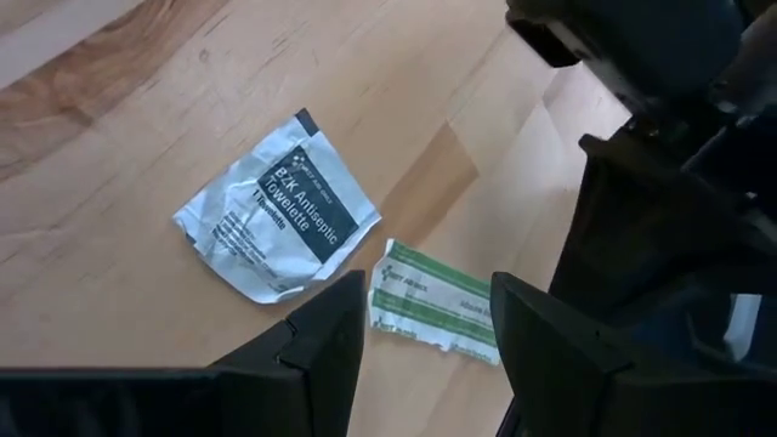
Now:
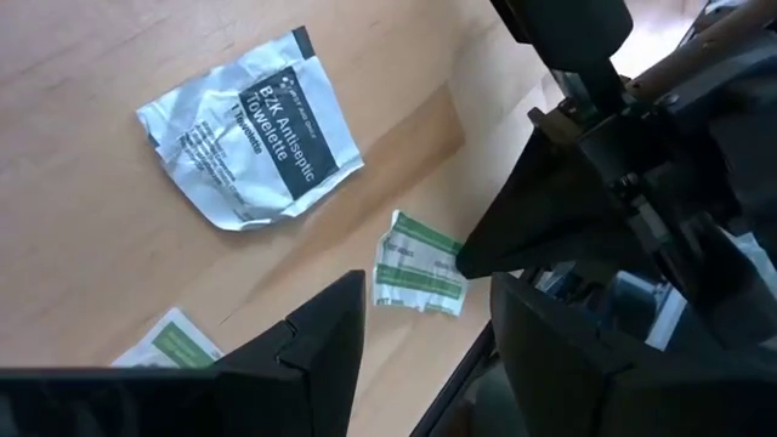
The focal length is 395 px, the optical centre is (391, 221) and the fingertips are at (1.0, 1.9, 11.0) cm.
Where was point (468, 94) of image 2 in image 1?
[471, 128]
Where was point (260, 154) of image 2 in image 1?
[284, 229]
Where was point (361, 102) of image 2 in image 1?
[368, 161]
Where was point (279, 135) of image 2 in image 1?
[299, 208]
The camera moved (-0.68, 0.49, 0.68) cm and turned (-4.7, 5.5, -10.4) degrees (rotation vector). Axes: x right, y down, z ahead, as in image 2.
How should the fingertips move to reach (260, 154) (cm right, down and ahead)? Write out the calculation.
Match in image 1: (284, 229)
Lens distortion: small
Corrected for the turn = (284, 229) rotated by (4.7, -5.5, 10.4) degrees = (245, 173)
Disparity in y = 173 − 154 = 19 px
Pixels from centre = 173 − 221 = -48 px
Depth = (focal length × move down − pixels from centre × move ahead) / disparity = (395 × 0.49 − (-48) × 0.68) / 19 = (193.55 − (-32.64)) / 19 = 226.19 / 19 = 11.9 cm
Right of the camera = (x − centre x) × depth / focal length = (260 − 391) × 11.9 / 395 = -3.9 cm
Down from the camera = (y − centre y) × depth / focal length = (154 − 221) × 11.9 / 395 = -2.0 cm
From the fingertips = (right, down, depth) − fingertips = (-3.9, -2.0, 11.9) − (1.0, 1.9, 11.0) = (-4.9, -3.9, 0.9) cm
If I closed now, would that point be between the fingertips? no
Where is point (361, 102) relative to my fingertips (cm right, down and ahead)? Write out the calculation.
Match in image 1: (368, 161)
Lens distortion: small
Corrected for the turn = (368, 161) rotated by (4.7, -5.5, 10.4) degrees = (344, 120)
Disparity in y = 120 − 102 = 18 px
Pixels from centre = 120 − 221 = -101 px
Depth = (focal length × move down − pixels from centre × move ahead) / disparity = (395 × 0.49 − (-101) × 0.68) / 18 = (193.55 − (-68.68)) / 18 = 262.23 / 18 = 14.6 cm
Right of the camera = (x − centre x) × depth / focal length = (361 − 391) × 14.6 / 395 = -1.1 cm
Down from the camera = (y − centre y) × depth / focal length = (102 − 221) × 14.6 / 395 = -4.4 cm
From the fingertips = (right, down, depth) − fingertips = (-1.1, -4.4, 14.6) − (1.0, 1.9, 11.0) = (-2.1, -6.3, 3.6) cm
If I closed now, would that point be between the fingertips? no
